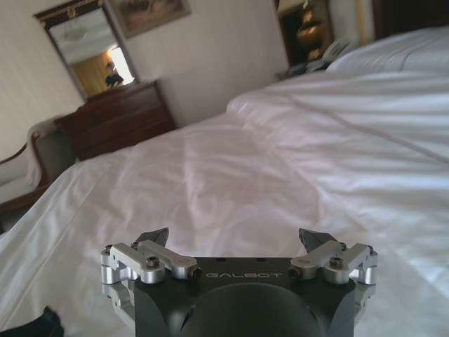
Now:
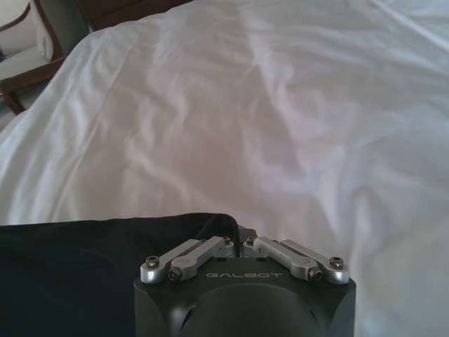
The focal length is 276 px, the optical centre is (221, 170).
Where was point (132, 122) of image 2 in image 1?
[92, 229]
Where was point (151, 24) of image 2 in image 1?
[121, 156]
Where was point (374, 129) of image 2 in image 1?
[239, 216]
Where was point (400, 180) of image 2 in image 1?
[246, 244]
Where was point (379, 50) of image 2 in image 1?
[256, 167]
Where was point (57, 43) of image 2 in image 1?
[45, 172]
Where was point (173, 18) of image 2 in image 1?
[137, 151]
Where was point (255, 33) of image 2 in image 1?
[189, 160]
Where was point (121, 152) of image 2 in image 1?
[80, 250]
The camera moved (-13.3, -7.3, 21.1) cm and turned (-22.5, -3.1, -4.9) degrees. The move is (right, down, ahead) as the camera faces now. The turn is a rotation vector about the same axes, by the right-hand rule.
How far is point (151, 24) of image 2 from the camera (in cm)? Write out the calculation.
In image 1: (121, 156)
Lens distortion: small
With the camera's turn undone = (121, 156) rotated by (22.5, 3.1, 4.9) degrees = (134, 31)
Disparity in x = 134 − 151 = -17 px
Pixels from centre = 134 − 221 = -87 px
Depth = (focal length × move right − pixels from centre × move ahead) ÷ disparity = (276 × (-13.3) − (-87) × 21.1) ÷ (-17) = (-3670.8 − (-1835.7)) ÷ (-17) = -1835.1 ÷ (-17) = 107.9 cm
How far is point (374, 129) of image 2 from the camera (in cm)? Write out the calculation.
In image 1: (239, 216)
Lens distortion: small
With the camera's turn undone = (239, 216) rotated by (22.5, 3.1, 4.9) degrees = (255, 108)
Disparity in x = 255 − 374 = -119 px
Pixels from centre = 255 − 221 = 34 px
Depth = (focal length × move right − pixels from centre × move ahead) ÷ disparity = (276 × (-13.3) − 34 × 21.1) ÷ (-119) = (-3670.8 − 717.4) ÷ (-119) = -4388.2 ÷ (-119) = 36.9 cm
